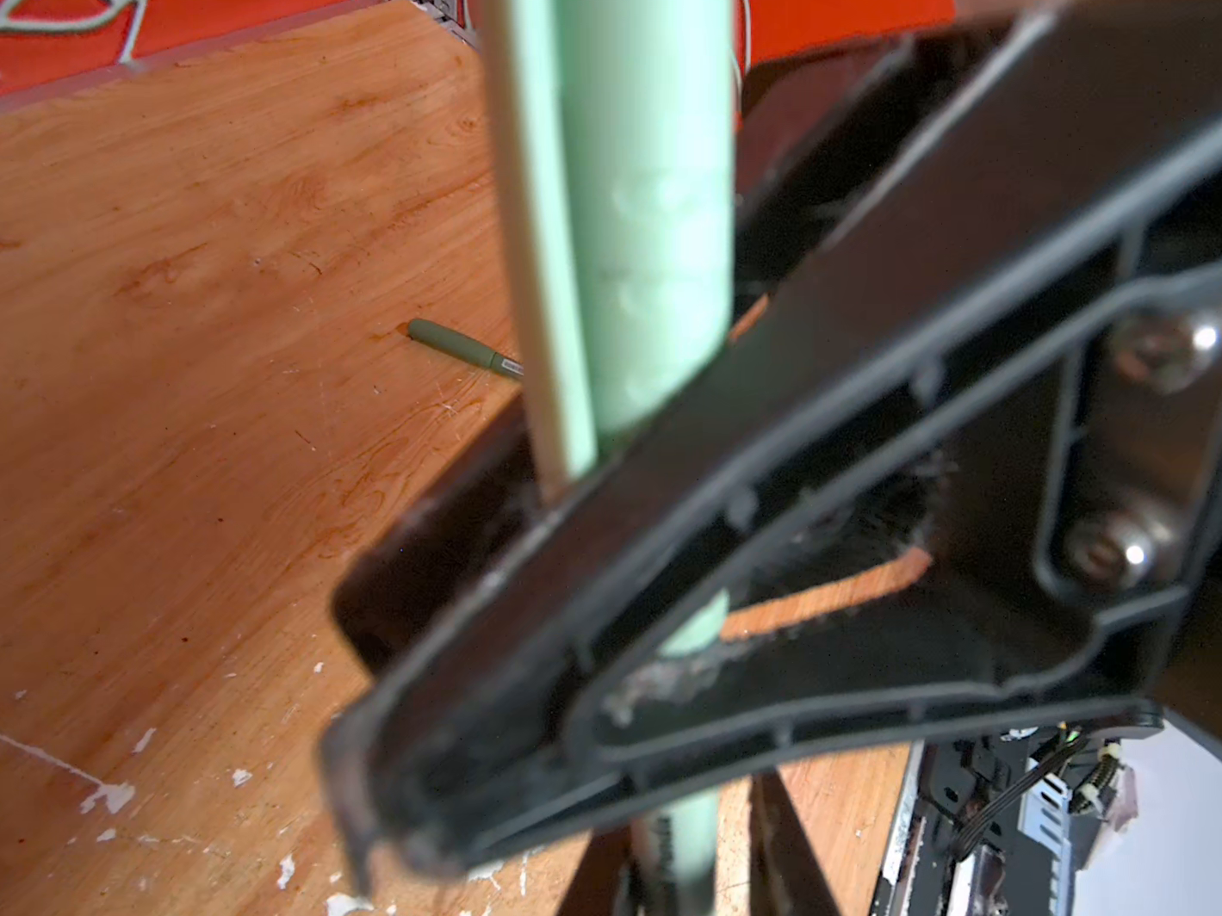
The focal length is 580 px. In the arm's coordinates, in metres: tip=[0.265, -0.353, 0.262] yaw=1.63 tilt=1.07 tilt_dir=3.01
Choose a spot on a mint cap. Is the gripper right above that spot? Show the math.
Mint cap: pixel (647, 242)
Where the gripper would land: (684, 805)
Gap right in the picture: about -0.029 m
Gap up in the picture: about 0.025 m
Picture right, in the arm's axes = (cos(yaw), sin(yaw)) = (cos(1.63), sin(1.63)) = (-0.059, 0.998)
Picture up, in the arm's axes = (-sin(yaw), cos(yaw)) = (-0.998, -0.059)
Move = gap right * picture right + gap up * picture up = -0.029 * (-0.059, 0.998) + 0.025 * (-0.998, -0.059) = (-0.023, -0.030) m
Goal = tip + move = (0.265, -0.353) + (-0.023, -0.030) = (0.242, -0.383) m
Distance to move = sqrt((-0.023)^2 + (-0.030)^2) = 0.038 m
Lined up (within 0.02 m)? 0.038 >= 0.02, so no
